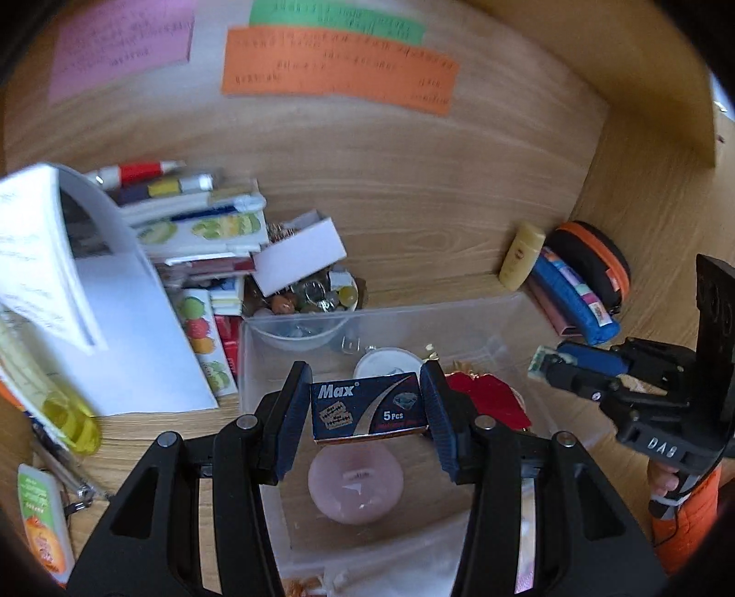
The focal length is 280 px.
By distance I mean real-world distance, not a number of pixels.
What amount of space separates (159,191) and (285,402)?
0.162 m

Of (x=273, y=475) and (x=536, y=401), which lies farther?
(x=536, y=401)

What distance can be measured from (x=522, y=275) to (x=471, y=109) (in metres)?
0.243

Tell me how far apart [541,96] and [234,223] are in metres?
0.359

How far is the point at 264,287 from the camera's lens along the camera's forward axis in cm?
20.0

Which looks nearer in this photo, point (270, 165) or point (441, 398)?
point (441, 398)

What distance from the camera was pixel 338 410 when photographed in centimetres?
10.8

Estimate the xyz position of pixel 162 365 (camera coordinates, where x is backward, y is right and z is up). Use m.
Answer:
(-0.146, -0.135, -0.043)

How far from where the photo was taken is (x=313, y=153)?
0.215m

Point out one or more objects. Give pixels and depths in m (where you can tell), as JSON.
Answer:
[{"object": "clear plastic bin", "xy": [459, 317]}, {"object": "yellow bottle", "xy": [521, 257], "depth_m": 0.354}, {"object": "black-orange case", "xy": [592, 261], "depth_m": 0.308}, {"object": "blue pouch", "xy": [574, 298], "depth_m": 0.305}, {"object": "pink round case", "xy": [354, 487], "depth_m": 0.136}, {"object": "white lid", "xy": [383, 363], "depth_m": 0.222}]

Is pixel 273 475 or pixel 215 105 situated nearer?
pixel 273 475

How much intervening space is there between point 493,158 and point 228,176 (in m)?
0.279

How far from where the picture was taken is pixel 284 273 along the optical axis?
0.201 metres

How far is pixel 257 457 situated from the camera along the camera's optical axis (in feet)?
0.221

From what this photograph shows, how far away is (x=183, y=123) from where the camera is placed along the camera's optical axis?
0.152m

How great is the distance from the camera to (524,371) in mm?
265

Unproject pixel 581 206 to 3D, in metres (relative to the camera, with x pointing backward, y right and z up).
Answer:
(-0.361, 0.365, 0.157)

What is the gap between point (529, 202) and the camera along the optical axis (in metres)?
0.343
